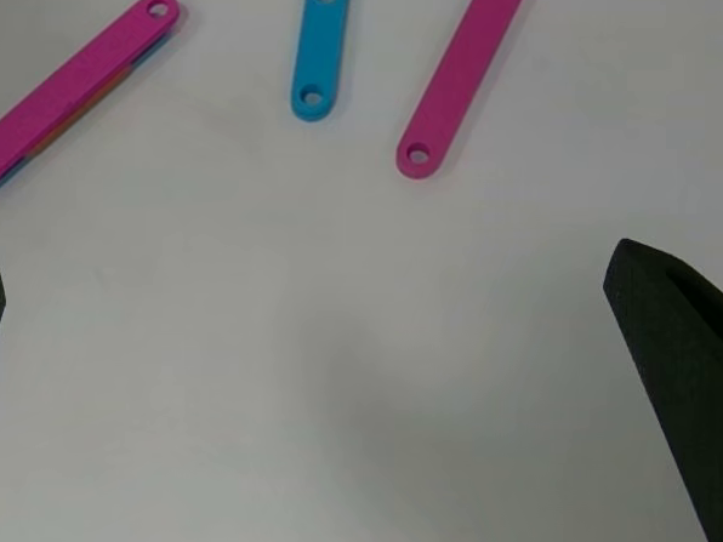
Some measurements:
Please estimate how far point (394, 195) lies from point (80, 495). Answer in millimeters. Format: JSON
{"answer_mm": 170}
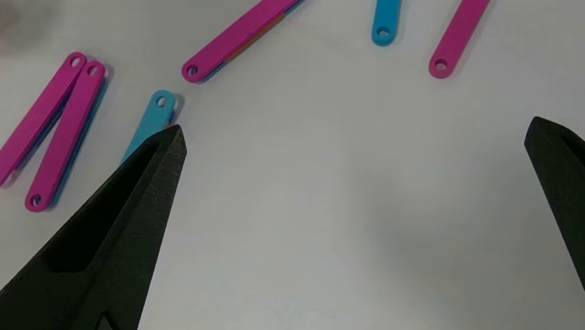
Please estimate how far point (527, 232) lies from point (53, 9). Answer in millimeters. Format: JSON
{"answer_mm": 442}
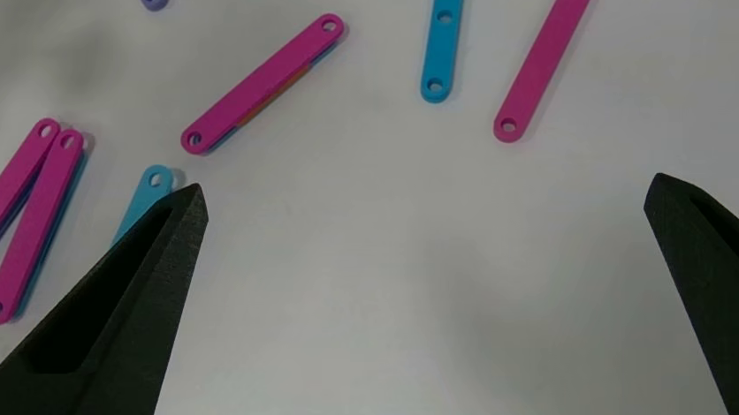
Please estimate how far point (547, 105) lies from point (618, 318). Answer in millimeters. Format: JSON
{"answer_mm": 129}
